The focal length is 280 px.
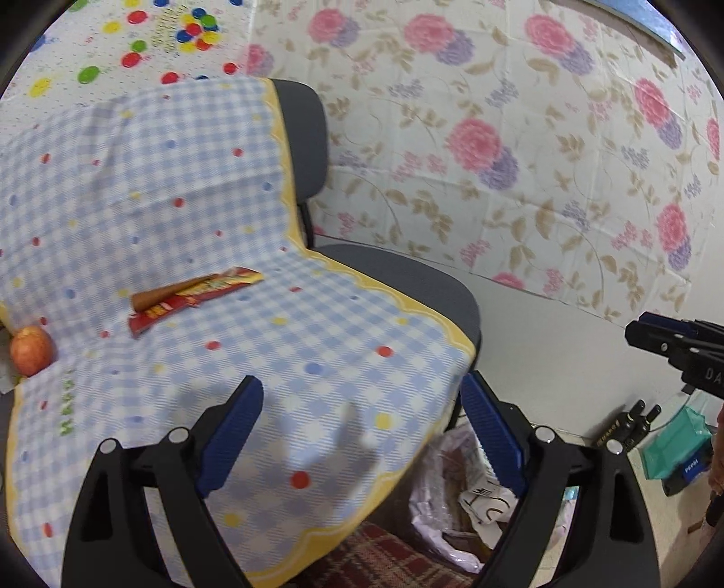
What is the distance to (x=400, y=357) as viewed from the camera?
0.268 m

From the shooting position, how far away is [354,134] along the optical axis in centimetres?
53.6

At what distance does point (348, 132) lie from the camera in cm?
54.1

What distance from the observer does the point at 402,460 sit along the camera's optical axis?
0.217 meters

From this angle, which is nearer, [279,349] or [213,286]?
[279,349]

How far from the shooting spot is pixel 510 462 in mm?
63

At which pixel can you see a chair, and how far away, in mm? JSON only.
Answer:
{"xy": [398, 281], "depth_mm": 393}

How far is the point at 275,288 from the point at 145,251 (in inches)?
8.57

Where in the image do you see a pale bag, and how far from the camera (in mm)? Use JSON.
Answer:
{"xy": [434, 506], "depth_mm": 285}

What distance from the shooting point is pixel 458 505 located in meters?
0.307

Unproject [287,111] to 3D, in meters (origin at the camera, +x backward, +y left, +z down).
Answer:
(-0.410, 0.136, -0.356)

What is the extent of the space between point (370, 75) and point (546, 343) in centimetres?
73.2

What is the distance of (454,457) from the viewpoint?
37.0cm

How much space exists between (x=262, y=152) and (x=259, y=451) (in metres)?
0.443

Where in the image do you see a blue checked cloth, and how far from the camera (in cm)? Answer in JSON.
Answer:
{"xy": [271, 326], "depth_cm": 29.9}

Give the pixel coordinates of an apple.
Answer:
(31,349)

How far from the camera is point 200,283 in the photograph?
374 mm

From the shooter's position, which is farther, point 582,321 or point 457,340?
point 582,321

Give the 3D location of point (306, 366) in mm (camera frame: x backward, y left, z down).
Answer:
(-249, 50, 57)

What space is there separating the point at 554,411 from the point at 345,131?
927mm

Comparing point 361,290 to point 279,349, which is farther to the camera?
point 361,290
